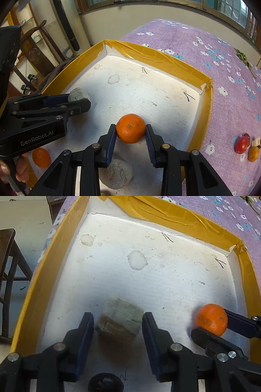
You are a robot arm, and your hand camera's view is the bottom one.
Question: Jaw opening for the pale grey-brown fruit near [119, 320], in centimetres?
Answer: 2.8 centimetres

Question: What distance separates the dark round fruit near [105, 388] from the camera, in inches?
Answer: 3.5 inches

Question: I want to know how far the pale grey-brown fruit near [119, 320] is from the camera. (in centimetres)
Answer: 10.2 centimetres

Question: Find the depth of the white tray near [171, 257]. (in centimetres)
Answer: 17.8 centimetres

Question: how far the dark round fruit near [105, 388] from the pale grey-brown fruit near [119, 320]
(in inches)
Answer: 1.9 inches

